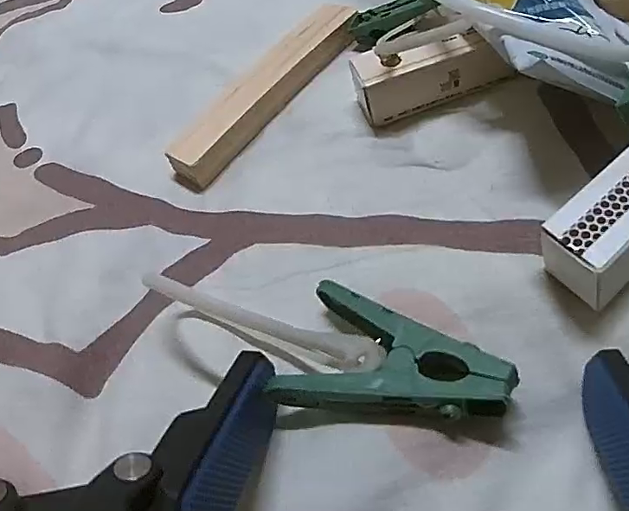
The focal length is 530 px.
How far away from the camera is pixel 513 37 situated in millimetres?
127

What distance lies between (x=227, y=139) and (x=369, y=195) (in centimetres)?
5.7

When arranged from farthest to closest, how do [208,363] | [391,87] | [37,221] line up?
[37,221], [391,87], [208,363]

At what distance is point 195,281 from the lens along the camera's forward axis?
0.150 m

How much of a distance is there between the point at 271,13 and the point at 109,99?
3.33 inches

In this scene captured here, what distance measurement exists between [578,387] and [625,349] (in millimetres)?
15

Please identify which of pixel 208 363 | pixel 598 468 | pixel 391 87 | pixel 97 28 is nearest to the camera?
pixel 598 468

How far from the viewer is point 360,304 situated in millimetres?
125

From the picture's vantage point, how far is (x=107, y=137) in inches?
7.94

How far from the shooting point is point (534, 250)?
0.124 meters

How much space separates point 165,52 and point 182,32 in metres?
0.017

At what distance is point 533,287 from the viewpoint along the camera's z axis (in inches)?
4.68

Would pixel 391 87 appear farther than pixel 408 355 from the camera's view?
Yes

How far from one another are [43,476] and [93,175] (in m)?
0.111

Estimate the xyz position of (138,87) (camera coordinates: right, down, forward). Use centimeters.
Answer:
(-8.0, -7.1, 21.9)

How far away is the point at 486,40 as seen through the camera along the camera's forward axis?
0.139 m

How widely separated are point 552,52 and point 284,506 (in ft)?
0.426

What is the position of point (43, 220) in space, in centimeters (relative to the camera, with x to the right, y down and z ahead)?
(-10.2, -1.1, 18.0)

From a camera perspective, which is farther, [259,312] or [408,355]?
[259,312]

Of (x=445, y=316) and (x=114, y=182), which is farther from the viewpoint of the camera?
(x=114, y=182)

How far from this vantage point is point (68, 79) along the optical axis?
23.6 centimetres

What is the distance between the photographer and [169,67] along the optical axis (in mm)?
223

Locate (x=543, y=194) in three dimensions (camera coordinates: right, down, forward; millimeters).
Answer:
(61, -16, 132)
